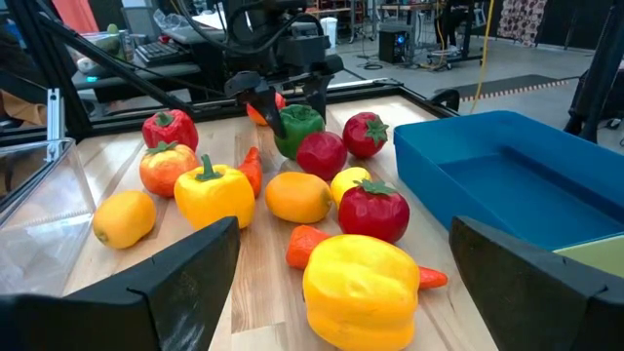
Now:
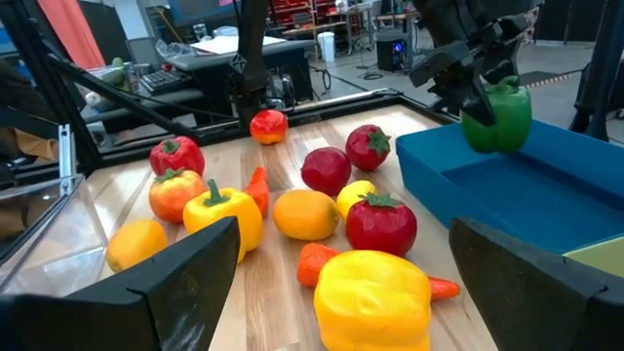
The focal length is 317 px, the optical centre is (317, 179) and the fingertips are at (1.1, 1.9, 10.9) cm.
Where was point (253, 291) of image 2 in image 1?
[240, 269]
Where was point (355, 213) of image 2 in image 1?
[349, 198]
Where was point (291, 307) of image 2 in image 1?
[278, 287]
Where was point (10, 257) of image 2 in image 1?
out of view
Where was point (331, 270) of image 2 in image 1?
[322, 253]
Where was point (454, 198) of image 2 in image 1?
[449, 190]
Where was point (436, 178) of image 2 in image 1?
[432, 170]
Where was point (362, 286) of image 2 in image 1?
[352, 270]
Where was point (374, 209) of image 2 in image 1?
[368, 195]
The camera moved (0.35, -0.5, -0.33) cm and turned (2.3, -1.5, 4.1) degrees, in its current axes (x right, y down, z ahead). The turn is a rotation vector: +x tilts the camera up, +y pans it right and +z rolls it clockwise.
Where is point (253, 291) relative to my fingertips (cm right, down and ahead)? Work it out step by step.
In image 1: (240, 269)
Lens distortion: small
Without the rotation = (240, 269) rotated by (-2.3, 1.5, -4.1) degrees = (255, 287)
Disparity in y = 287 - 291 = -4 px, too small to triangulate
Estimated depth: about 31.3 cm
Right of the camera = (x - centre x) * depth / focal length = (253 - 317) * 31.3 / 317 = -6.3 cm
Down from the camera = (y - centre y) * depth / focal length = (291 - 179) * 31.3 / 317 = 11.1 cm
Offset = (right, down, depth) - fingertips = (-6.3, 11.1, 31.3) - (1.1, 1.9, 10.9) = (-7.4, 9.2, 20.4) cm
Between the fingers? no
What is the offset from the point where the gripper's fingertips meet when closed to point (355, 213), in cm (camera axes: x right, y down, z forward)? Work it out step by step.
In image 1: (349, 198)
Lens distortion: small
Without the rotation = (349, 198) rotated by (-2.3, 1.5, -4.1) degrees = (359, 208)
Disparity in y = 208 - 213 = -5 px, too small to triangulate
Estimated depth: about 30.8 cm
Right of the camera = (x - centre x) * depth / focal length = (355 - 317) * 30.8 / 317 = 3.7 cm
Down from the camera = (y - centre y) * depth / focal length = (213 - 179) * 30.8 / 317 = 3.3 cm
Offset = (right, down, depth) - fingertips = (3.7, 3.3, 30.8) - (1.1, 1.9, 10.9) = (2.6, 1.4, 19.9) cm
Between the fingers? no
